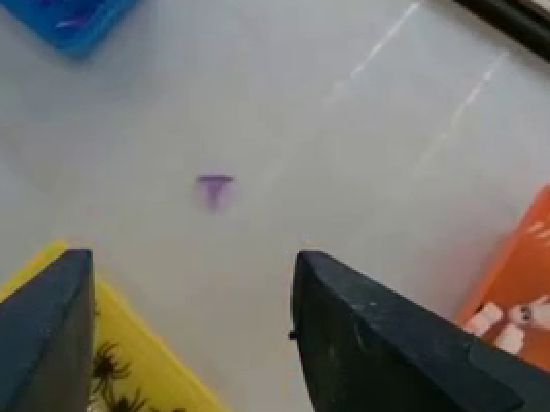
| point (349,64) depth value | 48 centimetres. |
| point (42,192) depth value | 43 centimetres. |
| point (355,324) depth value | 9 centimetres. |
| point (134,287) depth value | 43 centimetres. |
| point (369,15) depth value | 49 centimetres. |
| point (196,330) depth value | 43 centimetres. |
